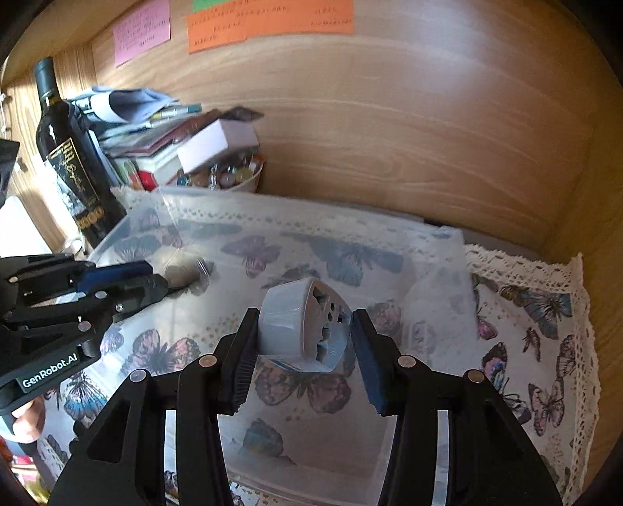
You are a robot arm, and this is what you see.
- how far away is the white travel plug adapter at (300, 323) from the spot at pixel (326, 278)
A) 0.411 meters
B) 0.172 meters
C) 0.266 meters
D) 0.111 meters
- D
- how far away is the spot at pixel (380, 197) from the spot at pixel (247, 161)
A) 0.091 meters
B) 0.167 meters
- B
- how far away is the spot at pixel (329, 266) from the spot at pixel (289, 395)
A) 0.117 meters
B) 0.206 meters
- A
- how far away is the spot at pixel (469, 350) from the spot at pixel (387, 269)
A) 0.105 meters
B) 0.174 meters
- A
